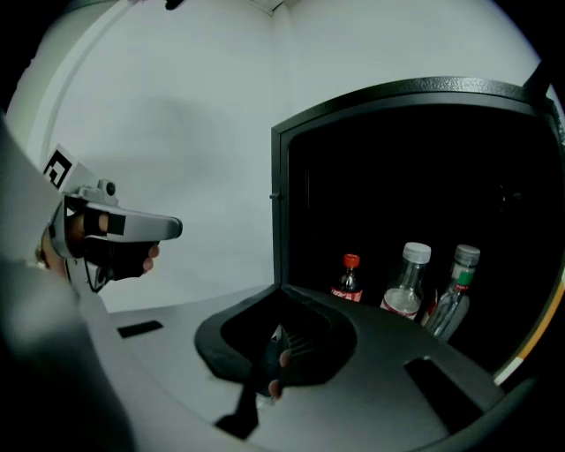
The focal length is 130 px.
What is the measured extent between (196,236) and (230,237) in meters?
0.132

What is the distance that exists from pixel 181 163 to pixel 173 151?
0.163 feet

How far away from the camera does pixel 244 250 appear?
0.556 metres

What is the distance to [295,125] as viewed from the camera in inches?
6.28

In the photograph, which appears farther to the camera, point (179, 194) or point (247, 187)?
point (247, 187)

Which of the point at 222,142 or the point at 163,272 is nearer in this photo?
the point at 163,272

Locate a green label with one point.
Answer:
(464, 278)

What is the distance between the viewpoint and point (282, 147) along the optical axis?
0.176 metres

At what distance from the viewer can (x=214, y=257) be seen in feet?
1.543

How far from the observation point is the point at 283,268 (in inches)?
7.37

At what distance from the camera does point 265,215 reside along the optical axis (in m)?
0.613

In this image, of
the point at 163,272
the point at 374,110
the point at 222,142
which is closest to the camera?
the point at 374,110

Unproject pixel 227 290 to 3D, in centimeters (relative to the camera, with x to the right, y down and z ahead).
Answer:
(-23.3, 29.9, 50.9)

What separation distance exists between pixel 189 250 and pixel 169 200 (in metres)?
0.180

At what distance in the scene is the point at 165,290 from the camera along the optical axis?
344mm

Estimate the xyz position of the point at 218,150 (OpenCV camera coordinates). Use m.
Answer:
(-0.234, -0.262, 0.433)

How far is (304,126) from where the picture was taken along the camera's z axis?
15.1 centimetres

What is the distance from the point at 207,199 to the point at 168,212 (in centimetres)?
13.8

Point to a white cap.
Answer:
(417, 253)

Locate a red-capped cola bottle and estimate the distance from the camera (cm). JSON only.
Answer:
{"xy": [349, 277], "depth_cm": 21.7}
